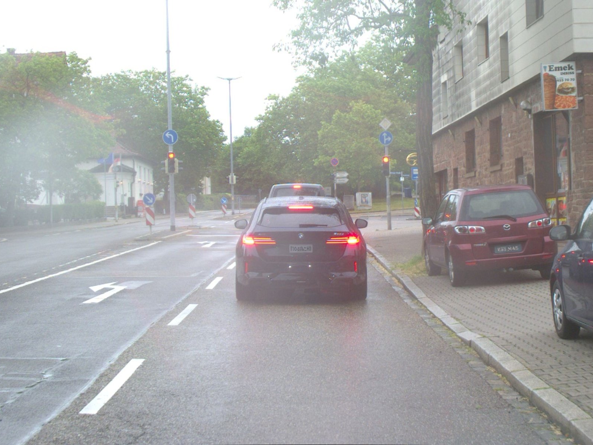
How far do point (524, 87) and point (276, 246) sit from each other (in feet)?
42.6

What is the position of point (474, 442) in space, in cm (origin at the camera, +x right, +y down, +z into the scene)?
(110, 136, 787)

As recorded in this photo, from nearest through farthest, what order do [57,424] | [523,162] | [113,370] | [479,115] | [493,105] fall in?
[57,424], [113,370], [523,162], [493,105], [479,115]

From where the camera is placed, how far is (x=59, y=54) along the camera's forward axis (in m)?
75.3

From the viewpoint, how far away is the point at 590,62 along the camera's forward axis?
934 inches

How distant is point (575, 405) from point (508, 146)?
25.1 metres

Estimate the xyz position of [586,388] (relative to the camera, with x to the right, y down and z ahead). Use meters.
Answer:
(2.12, 1.20, 9.23)

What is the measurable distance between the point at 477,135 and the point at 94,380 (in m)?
27.8

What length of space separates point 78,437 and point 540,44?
20627 mm

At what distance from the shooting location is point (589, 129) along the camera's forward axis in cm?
2387

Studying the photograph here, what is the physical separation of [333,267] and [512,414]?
855cm

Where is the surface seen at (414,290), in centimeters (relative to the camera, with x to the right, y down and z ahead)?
(192, 110, 2057)

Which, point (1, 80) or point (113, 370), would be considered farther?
point (1, 80)

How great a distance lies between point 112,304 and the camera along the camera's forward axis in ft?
58.8

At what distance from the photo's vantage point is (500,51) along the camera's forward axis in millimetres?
31302

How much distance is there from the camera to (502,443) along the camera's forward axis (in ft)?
25.8

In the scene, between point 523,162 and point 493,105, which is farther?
point 493,105

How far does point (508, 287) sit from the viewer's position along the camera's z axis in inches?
753

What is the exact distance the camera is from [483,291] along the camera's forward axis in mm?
18943

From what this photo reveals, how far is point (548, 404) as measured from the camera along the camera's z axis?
9028 millimetres

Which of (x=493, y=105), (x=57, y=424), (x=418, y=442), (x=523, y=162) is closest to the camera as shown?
(x=418, y=442)

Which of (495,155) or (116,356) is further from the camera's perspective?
(495,155)

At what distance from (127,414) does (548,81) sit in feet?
65.3
